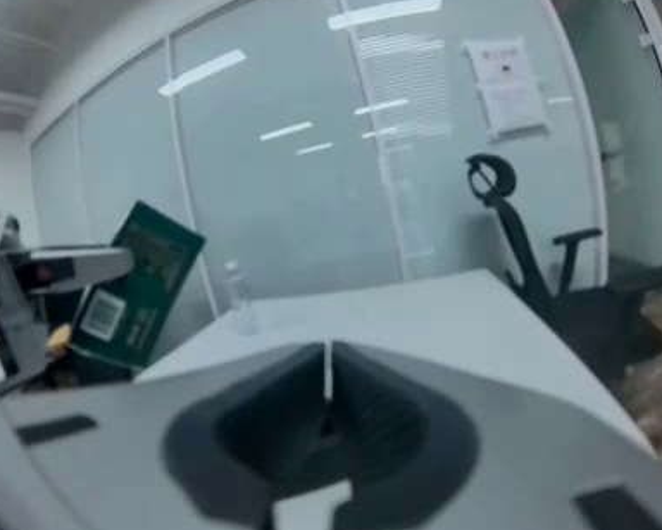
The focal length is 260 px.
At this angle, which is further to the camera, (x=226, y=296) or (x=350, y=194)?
(x=226, y=296)

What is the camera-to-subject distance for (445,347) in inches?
20.79

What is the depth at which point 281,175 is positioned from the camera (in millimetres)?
1202

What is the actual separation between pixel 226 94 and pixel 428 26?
3.621ft

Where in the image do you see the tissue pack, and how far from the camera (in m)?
(138, 283), 0.216 m

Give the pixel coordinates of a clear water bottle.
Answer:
[233,294]

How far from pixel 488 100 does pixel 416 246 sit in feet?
2.52

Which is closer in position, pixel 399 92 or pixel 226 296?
pixel 399 92

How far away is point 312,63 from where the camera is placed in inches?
40.25

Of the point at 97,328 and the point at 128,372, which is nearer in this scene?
the point at 97,328

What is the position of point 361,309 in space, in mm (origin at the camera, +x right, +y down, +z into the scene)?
(94, 142, 817)

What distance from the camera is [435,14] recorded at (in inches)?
33.38

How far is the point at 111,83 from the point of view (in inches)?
49.88

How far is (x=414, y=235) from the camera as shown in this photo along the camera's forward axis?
116.6 cm

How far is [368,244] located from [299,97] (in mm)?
794

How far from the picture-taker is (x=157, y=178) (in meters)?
1.35

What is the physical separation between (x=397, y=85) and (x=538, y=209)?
89.7 centimetres

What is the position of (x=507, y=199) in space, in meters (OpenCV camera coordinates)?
(0.822, -0.277, 1.038)

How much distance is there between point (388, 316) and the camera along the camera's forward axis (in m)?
0.73
